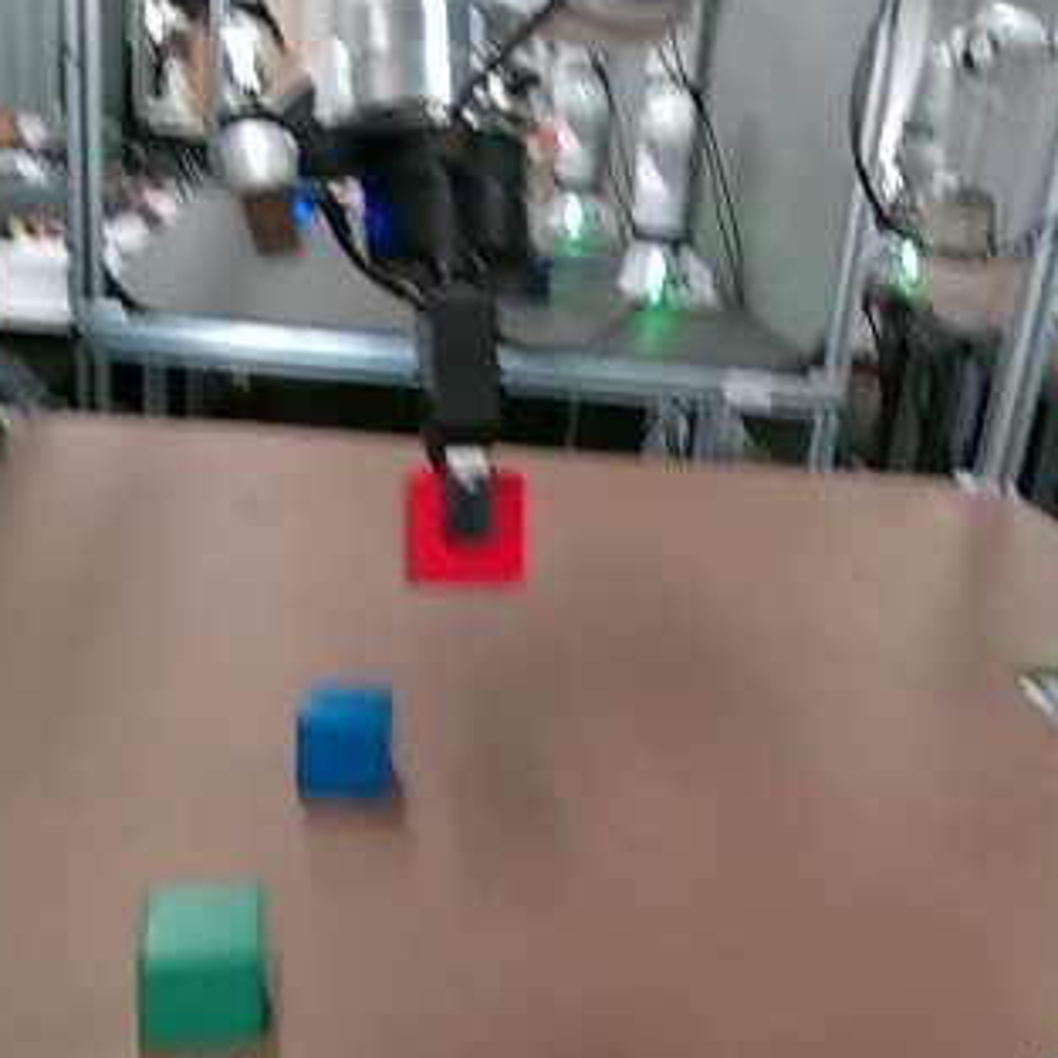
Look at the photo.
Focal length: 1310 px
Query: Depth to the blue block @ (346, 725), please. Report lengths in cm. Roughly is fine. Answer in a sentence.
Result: The range from the camera to the blue block @ (346, 725) is 77 centimetres.
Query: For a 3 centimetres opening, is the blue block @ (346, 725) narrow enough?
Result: no
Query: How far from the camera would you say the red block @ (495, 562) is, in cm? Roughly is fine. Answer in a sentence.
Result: The camera depth at the red block @ (495, 562) is 66 centimetres.
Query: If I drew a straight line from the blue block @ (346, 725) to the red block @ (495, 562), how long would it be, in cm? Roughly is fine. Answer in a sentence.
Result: The direct distance between the blue block @ (346, 725) and the red block @ (495, 562) works out to 18 centimetres.
